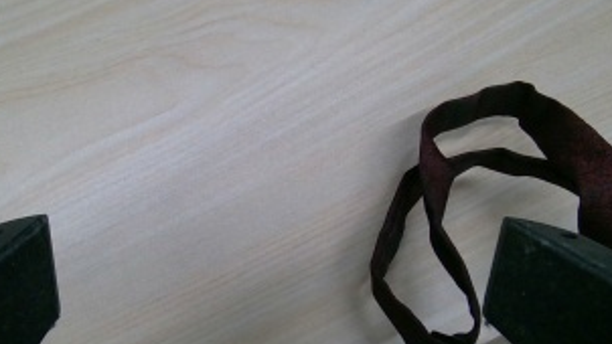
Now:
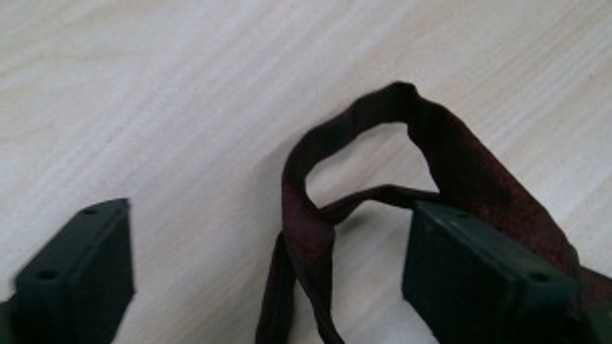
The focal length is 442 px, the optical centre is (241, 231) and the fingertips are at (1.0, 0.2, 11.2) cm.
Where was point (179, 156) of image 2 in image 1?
[334, 106]
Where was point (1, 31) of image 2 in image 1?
out of view
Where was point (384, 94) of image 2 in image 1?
[506, 88]
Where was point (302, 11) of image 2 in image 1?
[448, 23]
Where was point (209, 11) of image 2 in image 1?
[376, 9]
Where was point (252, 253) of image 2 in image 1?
[378, 188]
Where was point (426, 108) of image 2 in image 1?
[542, 102]
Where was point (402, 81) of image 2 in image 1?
[523, 81]
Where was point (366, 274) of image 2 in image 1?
[463, 223]
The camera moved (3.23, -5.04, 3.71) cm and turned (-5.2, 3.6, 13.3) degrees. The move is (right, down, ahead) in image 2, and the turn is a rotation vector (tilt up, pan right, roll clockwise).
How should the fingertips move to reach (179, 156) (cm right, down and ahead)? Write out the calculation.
Same point in image 1: (334, 106)
Lens distortion: small
Without the rotation = (334, 106) rotated by (5.2, -3.6, -13.3) degrees = (272, 48)
Parallax in y = 48 - 156 = -108 px
Pixels from centre = 48 - 231 = -183 px
Depth = (focal length × move down - pixels from centre × move ahead) / parallax = (442 × (-5.04) - (-183) × 3.71) / (-108) = (-2227.68 - (-678.93)) / (-108) = -1548.75 / (-108) = 14.3 cm
Right of the camera = (x - centre x) × depth / focal length = (179 - 241) × 14.3 / 442 = -2.0 cm
Down from the camera = (y - centre y) × depth / focal length = (156 - 231) × 14.3 / 442 = -2.4 cm
From the fingertips = (right, down, depth) - fingertips = (-2.0, -2.4, 14.3) - (1.0, 0.2, 11.2) = (-3.0, -2.6, 3.1) cm
If I closed now, would that point be between the fingertips? no
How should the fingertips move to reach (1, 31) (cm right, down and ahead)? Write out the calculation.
Same point in image 1: out of view, so can't triangulate
Depth ≈ 14.7 cm
Right of the camera = (x - centre x) × depth / focal length = (1 - 241) × 14.7 / 442 = -8.0 cm
Down from the camera = (y - centre y) × depth / focal length = (31 - 231) × 14.7 / 442 = -6.7 cm
From the fingertips = (right, down, depth) - fingertips = (-8.0, -6.7, 14.7) - (1.0, 0.2, 11.2) = (-9.0, -6.9, 3.5) cm
If I closed now, would that point be between the fingertips? no
